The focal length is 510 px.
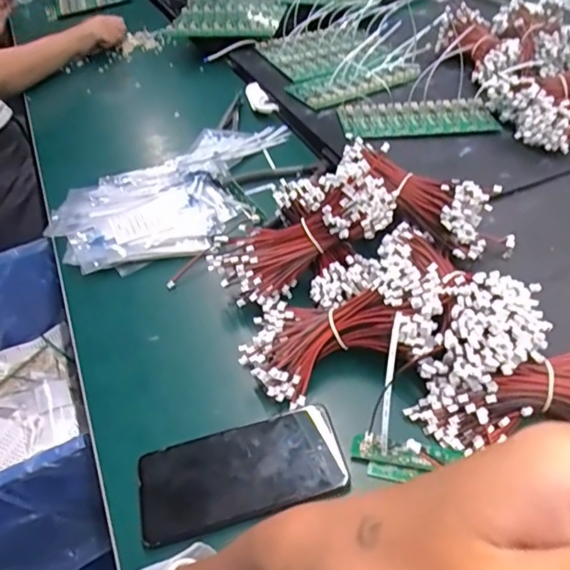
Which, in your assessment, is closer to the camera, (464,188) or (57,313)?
(464,188)

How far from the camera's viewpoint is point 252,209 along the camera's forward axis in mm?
596

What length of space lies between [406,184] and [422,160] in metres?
0.12

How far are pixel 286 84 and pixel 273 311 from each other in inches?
16.65

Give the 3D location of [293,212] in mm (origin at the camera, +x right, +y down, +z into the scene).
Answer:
(9, -73, 520)

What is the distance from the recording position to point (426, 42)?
766 millimetres

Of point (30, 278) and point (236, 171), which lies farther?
point (30, 278)

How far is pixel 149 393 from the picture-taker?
0.46 m

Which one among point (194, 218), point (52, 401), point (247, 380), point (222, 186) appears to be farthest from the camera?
point (52, 401)

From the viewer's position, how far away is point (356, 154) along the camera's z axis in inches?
20.51

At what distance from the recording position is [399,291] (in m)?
0.41

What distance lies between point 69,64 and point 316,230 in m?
0.68

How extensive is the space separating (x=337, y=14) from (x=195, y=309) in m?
0.62

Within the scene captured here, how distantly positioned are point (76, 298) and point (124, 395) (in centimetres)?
14.7

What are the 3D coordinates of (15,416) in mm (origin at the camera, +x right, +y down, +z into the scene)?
(-400, 195, 762)

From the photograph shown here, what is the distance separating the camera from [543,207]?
1.800ft

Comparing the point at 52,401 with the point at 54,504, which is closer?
the point at 54,504

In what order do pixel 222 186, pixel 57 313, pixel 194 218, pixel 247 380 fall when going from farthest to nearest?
pixel 57 313
pixel 222 186
pixel 194 218
pixel 247 380

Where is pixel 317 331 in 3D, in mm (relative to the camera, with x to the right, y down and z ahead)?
(28, 39, 433)

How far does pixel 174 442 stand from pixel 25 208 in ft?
2.19

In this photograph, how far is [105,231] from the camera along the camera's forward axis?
56.3cm

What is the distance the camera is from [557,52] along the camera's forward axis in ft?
2.15

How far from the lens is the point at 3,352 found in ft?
2.88
